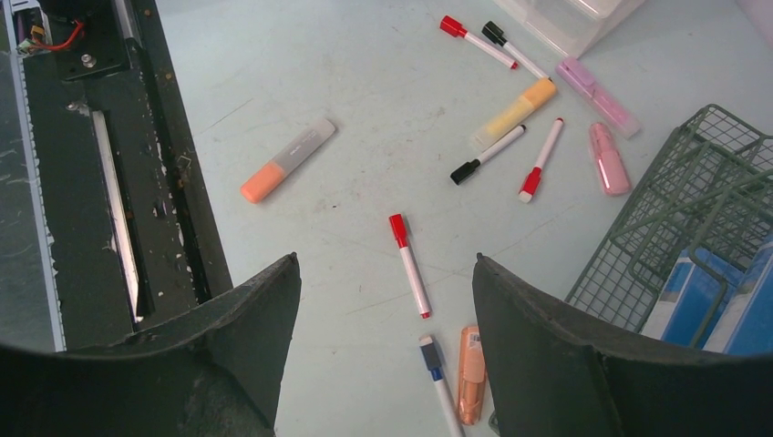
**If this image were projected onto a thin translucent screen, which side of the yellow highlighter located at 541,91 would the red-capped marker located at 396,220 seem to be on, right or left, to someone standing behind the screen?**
right

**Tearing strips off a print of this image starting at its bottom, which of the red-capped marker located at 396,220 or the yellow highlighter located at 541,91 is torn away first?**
the red-capped marker

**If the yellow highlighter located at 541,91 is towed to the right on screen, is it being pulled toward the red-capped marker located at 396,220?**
no

